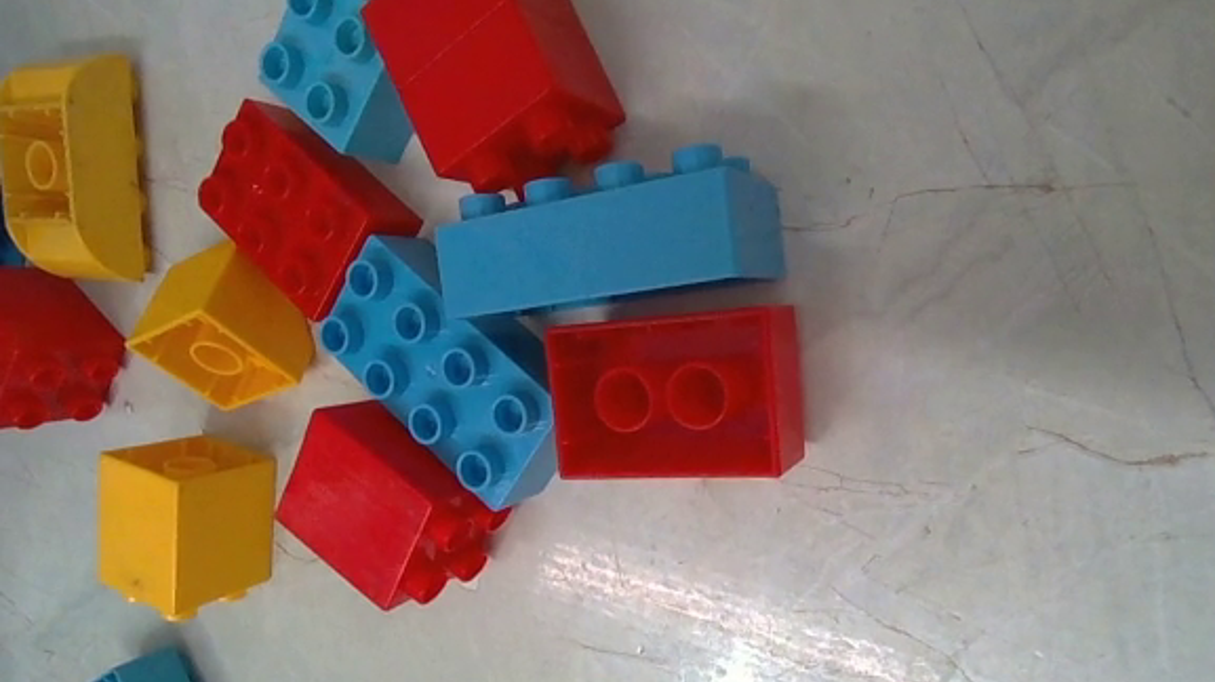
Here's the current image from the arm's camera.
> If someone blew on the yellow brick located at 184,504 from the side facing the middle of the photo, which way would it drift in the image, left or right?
Left.
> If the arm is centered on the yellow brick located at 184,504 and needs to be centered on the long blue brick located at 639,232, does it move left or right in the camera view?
Right.
